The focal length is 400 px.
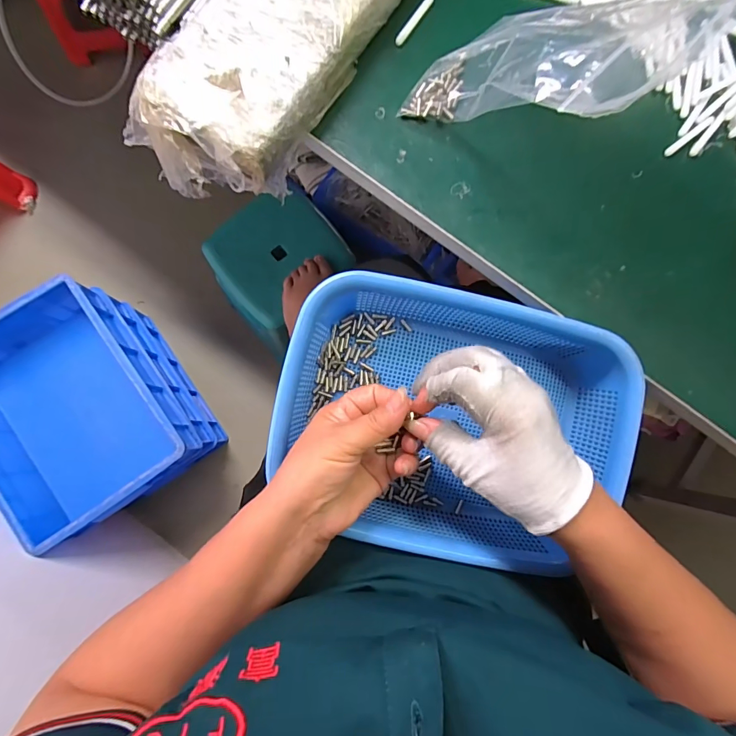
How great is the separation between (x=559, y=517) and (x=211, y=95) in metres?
0.385

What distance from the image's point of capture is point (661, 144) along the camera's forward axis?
0.365 metres

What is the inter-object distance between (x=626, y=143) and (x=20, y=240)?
137.3 centimetres

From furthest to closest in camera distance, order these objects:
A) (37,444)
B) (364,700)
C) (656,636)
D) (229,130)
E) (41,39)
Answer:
(41,39) → (37,444) → (229,130) → (656,636) → (364,700)

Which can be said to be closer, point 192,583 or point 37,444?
point 192,583

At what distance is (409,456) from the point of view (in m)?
0.294

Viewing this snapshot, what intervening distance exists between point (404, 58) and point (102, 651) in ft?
1.717

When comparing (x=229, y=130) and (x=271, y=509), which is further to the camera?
(x=229, y=130)

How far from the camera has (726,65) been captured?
37.5 cm

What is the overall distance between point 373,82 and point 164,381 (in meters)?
0.719

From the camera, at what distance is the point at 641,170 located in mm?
362

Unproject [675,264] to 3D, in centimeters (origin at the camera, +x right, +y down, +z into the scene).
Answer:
(26.9, -8.9, 35.0)

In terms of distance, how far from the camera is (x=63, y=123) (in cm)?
113.6

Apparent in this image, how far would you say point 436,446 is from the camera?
271 millimetres

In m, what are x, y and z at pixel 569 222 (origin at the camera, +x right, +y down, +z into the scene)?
(0.178, -0.127, 0.356)

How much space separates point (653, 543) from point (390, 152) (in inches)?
14.29

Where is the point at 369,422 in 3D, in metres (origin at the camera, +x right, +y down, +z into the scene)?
(0.001, 0.038, 0.279)

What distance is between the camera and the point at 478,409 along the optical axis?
9.74 inches

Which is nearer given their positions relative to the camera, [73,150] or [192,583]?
[192,583]

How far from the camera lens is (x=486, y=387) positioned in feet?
0.810

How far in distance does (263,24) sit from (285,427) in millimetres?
320

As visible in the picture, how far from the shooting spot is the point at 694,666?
0.243m

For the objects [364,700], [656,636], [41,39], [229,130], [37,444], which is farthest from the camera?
[41,39]
